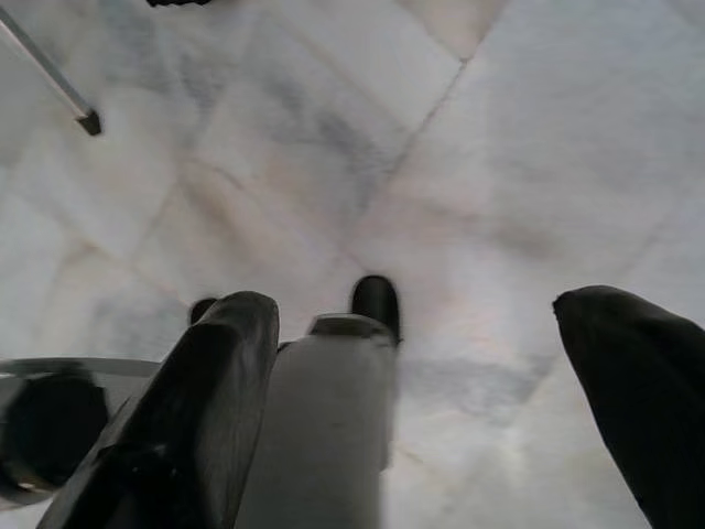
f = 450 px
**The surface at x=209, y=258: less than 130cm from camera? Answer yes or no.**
yes

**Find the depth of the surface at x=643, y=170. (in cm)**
56cm

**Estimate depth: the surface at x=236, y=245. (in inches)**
26in

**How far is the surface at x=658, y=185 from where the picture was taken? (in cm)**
55cm

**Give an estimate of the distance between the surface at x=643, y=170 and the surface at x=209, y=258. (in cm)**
60cm

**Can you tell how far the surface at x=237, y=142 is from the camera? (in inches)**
26in

